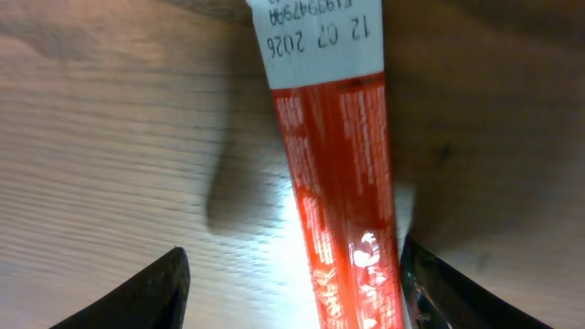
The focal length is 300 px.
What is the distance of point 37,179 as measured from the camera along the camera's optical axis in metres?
0.118

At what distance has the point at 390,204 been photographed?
0.080m

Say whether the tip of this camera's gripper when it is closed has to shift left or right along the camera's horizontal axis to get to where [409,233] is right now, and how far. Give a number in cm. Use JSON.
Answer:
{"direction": "right", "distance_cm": 3.7}

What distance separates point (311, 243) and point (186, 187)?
1.90 inches

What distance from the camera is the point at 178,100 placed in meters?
0.091

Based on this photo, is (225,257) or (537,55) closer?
(537,55)

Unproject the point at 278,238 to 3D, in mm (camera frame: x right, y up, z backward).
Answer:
(-4, -26, -103)

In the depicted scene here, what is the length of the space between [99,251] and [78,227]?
0.014m

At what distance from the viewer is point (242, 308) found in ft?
0.399

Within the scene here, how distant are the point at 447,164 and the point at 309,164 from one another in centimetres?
3.9

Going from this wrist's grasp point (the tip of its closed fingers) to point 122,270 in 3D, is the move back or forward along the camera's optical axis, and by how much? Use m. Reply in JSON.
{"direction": "forward", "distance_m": 0.034}

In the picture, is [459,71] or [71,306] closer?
[459,71]

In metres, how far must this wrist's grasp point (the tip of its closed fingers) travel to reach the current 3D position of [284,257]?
0.011

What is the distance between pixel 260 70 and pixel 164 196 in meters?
0.058

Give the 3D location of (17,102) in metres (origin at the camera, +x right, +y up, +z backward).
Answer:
(-0.097, 0.022, -0.105)

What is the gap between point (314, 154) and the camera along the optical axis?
73 mm

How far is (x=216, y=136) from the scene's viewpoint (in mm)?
93

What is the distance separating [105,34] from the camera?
8.7cm

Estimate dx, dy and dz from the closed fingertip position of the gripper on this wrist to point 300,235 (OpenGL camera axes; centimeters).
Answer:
(0.4, 1.0, -0.6)

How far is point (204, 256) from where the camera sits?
0.114 meters

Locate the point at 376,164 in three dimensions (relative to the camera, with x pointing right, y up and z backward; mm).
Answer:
(21, 0, -74)

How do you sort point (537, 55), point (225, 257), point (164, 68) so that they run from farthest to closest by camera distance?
1. point (225, 257)
2. point (164, 68)
3. point (537, 55)

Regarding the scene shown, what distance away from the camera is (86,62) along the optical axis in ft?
0.304

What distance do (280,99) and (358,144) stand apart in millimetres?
22

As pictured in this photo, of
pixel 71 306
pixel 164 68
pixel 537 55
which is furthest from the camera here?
pixel 71 306

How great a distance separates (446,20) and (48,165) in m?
0.142

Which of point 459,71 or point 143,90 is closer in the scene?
point 459,71
